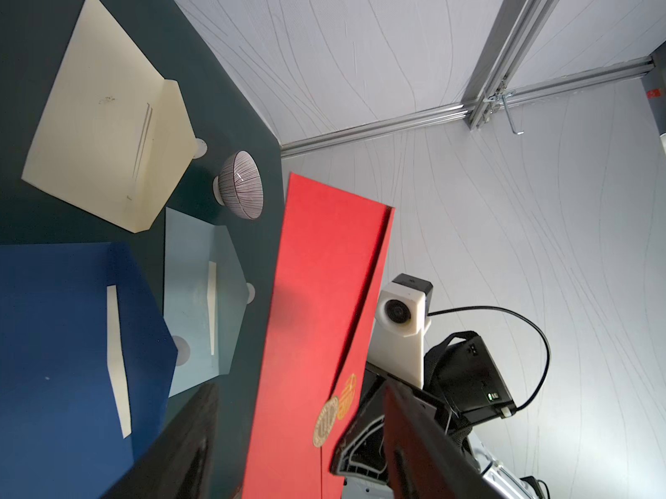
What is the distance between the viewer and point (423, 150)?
838 mm

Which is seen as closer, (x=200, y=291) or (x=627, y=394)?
(x=200, y=291)

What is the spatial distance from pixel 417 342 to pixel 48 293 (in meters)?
0.292

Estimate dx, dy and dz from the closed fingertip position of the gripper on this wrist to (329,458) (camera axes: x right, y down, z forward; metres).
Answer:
(0.007, 0.067, 0.071)

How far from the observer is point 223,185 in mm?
427

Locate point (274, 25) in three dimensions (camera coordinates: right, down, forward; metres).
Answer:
(-0.107, -0.384, 0.491)

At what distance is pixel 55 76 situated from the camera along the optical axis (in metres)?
0.221

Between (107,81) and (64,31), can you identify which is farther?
(107,81)

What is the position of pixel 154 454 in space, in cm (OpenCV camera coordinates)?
(-4.1, 4.4, 6.2)

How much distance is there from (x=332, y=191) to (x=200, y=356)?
1.186 ft

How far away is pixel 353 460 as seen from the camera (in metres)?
0.193

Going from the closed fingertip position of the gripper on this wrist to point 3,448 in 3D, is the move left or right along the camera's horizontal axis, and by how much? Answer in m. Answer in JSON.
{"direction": "left", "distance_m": 0.211}

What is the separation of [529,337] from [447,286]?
0.670 ft

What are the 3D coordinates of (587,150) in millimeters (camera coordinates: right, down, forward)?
(629, -233, 764)

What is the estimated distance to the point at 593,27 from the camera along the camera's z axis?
2.002ft

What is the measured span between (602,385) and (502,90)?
0.657 meters

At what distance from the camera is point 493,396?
0.267m

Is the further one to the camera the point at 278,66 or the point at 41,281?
the point at 278,66

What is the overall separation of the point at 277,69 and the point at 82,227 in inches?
19.97

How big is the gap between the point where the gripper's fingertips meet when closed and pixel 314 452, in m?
0.076

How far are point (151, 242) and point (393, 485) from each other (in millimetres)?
331

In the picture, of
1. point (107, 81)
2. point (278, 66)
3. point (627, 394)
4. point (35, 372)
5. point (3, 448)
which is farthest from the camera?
point (627, 394)

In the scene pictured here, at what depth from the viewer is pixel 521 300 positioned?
2.444ft

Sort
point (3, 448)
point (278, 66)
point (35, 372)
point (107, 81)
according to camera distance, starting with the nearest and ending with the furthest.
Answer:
point (3, 448), point (35, 372), point (107, 81), point (278, 66)

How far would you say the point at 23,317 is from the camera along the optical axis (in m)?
0.185

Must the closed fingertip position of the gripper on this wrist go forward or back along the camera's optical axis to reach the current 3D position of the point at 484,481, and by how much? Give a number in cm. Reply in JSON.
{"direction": "back", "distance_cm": 3.2}

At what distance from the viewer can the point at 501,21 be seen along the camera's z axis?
558mm
